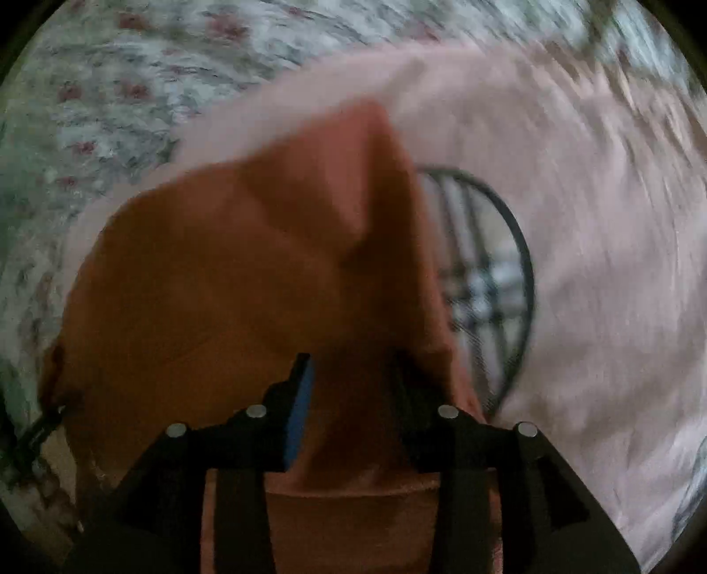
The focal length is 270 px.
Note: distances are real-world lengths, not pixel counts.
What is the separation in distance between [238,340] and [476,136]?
0.186 meters

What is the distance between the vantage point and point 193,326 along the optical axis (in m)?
0.147

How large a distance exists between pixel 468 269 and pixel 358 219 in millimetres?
60

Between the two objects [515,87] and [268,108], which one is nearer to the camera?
[515,87]

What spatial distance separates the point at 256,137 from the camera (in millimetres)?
211

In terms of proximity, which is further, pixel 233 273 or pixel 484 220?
pixel 233 273

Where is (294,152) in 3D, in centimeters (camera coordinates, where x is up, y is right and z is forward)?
(9.0, -3.7, 15.7)

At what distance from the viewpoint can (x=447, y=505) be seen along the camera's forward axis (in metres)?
0.045

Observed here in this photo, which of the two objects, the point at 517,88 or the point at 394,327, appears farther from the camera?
the point at 517,88

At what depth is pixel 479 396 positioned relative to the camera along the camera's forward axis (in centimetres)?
10.3

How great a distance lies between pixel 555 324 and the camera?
0.098m

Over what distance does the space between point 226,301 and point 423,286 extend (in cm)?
10.8

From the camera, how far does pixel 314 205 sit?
0.143 m

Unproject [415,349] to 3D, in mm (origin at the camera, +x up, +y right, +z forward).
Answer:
(-24, 26, 109)

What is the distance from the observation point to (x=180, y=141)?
236mm

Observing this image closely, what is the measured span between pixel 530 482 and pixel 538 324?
76mm

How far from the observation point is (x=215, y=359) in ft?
0.454
